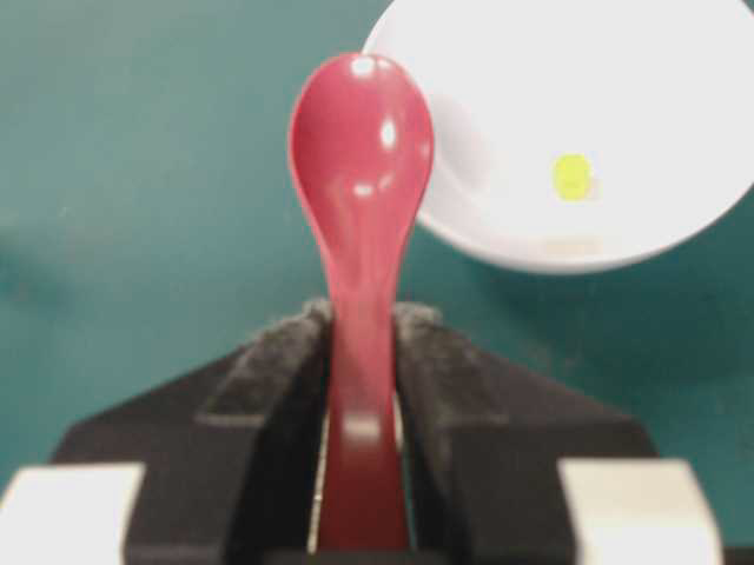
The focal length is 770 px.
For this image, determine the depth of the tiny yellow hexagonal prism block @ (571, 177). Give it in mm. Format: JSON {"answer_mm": 311}
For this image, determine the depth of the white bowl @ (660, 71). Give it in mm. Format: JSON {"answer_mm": 327}
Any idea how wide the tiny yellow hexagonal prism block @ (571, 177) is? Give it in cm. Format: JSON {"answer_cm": 1.5}
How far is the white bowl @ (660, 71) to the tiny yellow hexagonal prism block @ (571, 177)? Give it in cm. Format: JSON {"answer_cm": 6.6}
